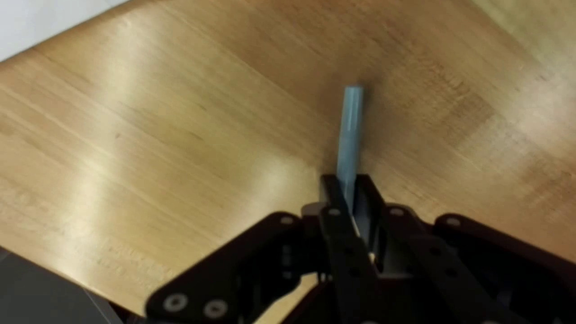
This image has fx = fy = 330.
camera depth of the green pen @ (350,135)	15.6cm
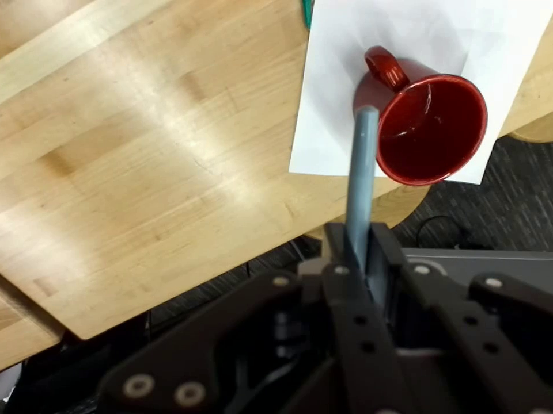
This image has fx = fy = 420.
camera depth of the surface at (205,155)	38.3cm
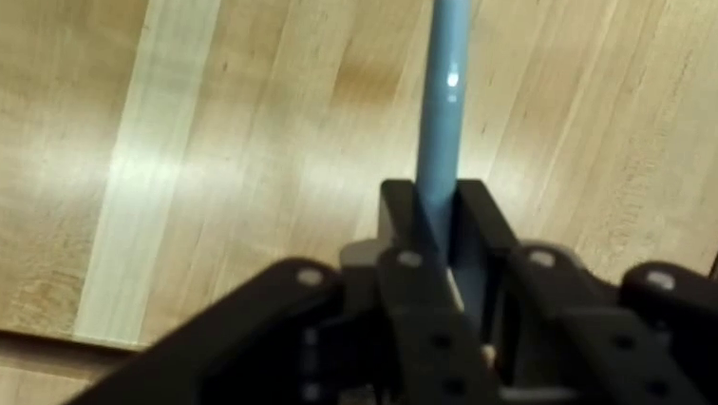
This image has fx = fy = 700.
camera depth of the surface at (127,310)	28.4cm
